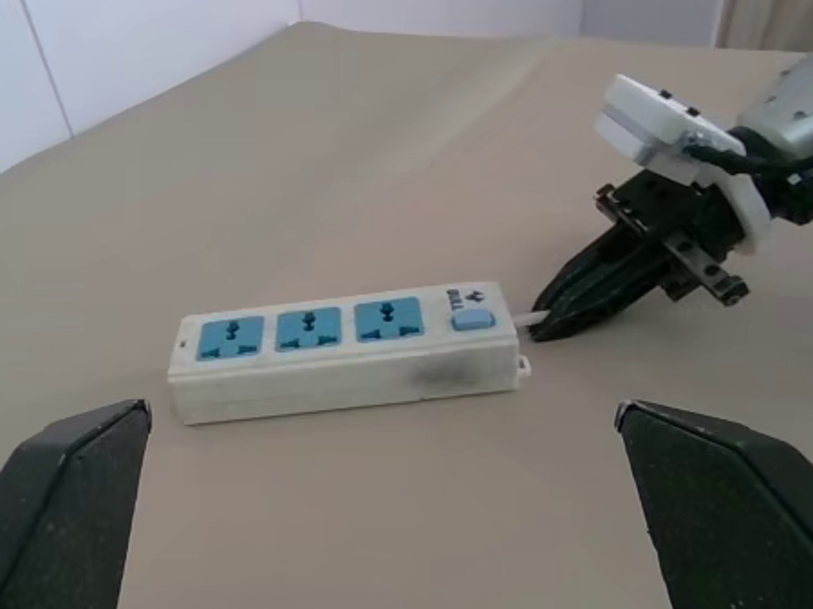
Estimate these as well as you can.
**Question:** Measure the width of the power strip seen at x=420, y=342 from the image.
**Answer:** 0.058 m

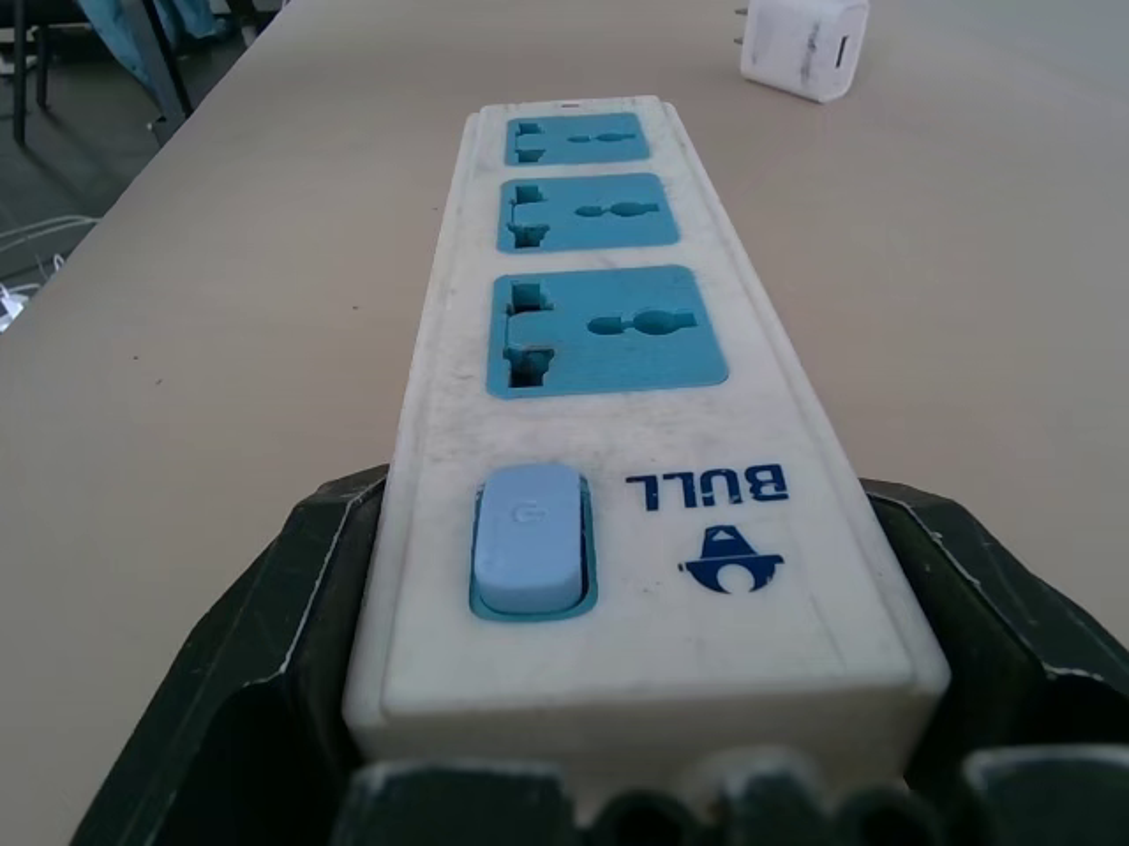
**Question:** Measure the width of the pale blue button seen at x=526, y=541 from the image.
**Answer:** 0.011 m

